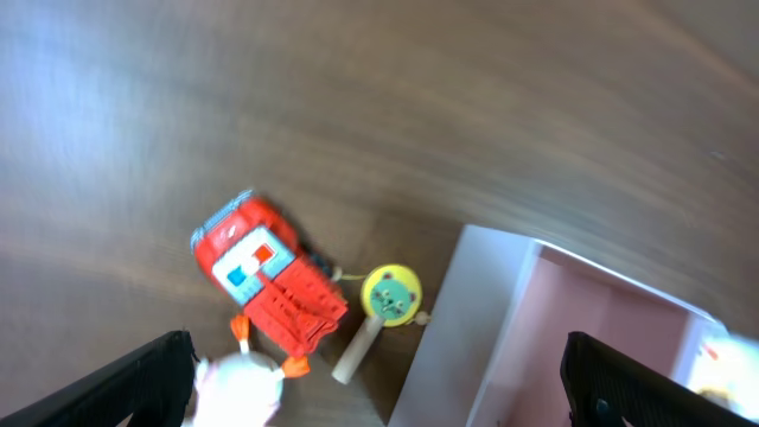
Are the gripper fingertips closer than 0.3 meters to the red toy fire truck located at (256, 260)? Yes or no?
Yes.
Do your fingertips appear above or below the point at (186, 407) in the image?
Above.
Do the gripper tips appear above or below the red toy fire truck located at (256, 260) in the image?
Below.
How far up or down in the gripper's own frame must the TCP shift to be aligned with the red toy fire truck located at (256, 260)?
0.047 meters down.
